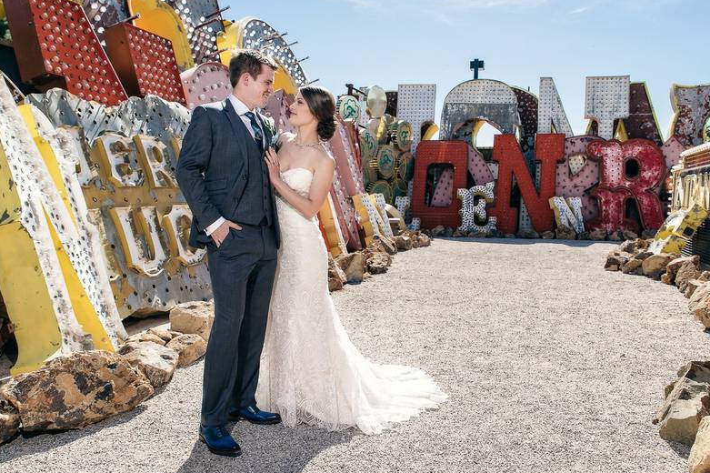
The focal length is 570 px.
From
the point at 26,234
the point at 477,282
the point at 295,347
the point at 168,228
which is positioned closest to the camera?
the point at 295,347

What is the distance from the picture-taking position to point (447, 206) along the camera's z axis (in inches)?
576

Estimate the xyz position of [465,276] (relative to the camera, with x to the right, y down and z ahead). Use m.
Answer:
(1.54, 0.55, 7.85)

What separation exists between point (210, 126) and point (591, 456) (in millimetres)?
2270

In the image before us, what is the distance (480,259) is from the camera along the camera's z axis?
9.59 m

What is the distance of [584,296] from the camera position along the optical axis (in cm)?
631

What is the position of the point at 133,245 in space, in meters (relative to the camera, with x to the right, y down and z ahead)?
(-1.90, 0.08, 4.92)

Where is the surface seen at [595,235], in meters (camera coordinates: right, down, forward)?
(5.67, -0.03, 13.11)

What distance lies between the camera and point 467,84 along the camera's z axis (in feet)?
49.0

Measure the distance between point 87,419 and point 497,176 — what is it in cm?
1263

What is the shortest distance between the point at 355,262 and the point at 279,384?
4.42m

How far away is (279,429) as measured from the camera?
2.88 meters

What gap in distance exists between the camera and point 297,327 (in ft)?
9.72

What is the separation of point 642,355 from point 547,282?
3229mm

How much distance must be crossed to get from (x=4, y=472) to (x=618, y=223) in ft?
44.5

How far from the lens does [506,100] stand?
1469cm

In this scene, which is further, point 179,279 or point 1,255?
point 179,279

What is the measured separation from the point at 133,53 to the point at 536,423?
19.5 ft

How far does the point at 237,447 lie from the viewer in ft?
8.46

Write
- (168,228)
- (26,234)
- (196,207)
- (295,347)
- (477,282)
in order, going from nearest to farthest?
(196,207) < (295,347) < (26,234) < (168,228) < (477,282)

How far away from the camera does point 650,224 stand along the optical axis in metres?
13.2

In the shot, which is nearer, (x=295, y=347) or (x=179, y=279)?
(x=295, y=347)

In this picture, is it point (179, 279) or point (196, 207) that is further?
point (179, 279)
